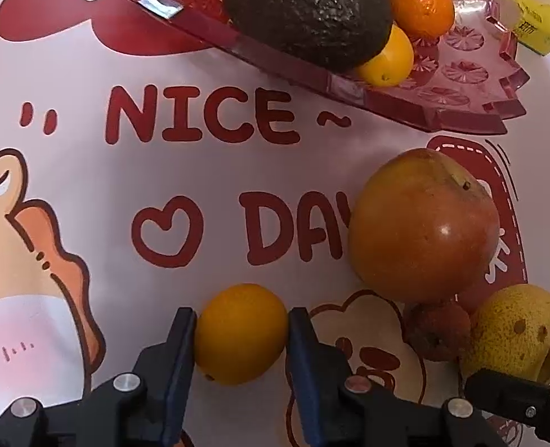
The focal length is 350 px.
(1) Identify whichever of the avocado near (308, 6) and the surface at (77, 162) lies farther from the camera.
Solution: The surface at (77, 162).
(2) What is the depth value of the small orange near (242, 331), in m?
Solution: 0.104 meters.
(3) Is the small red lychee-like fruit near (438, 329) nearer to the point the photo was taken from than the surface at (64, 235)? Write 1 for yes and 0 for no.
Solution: 0
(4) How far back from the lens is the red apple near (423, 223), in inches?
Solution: 4.7 inches.
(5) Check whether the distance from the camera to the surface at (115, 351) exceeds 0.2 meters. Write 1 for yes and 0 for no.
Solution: 0
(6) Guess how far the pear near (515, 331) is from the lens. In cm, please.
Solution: 12.7 centimeters.
